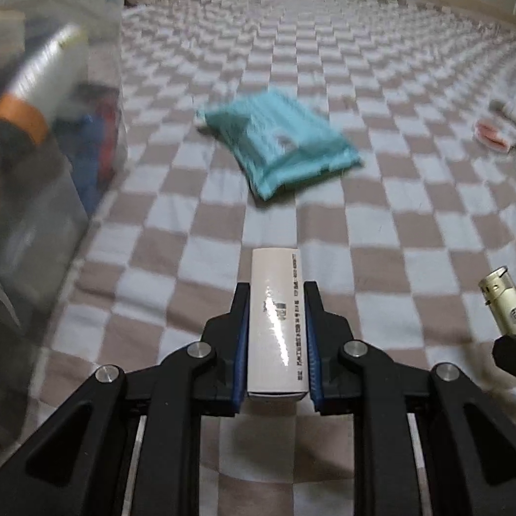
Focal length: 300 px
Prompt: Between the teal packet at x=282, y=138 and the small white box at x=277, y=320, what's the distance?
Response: about 0.172 meters

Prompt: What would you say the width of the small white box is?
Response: about 0.019 meters

